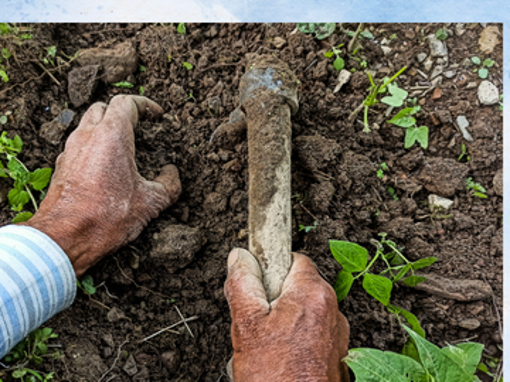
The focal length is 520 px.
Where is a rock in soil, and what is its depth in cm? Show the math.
Pixel: (455, 287)
Opposite edges: (417, 285), (490, 293)
Span in pixels = √((490 − 417)² + (293 − 285)²) = 73 px
Physical span ≈ 7.5 cm
Depth = focal length × physical span ÷ span in pixels = 520 × 7.5 ÷ 73 = 53.4 cm
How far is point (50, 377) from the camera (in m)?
0.542
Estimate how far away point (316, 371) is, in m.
0.481
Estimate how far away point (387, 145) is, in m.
0.557
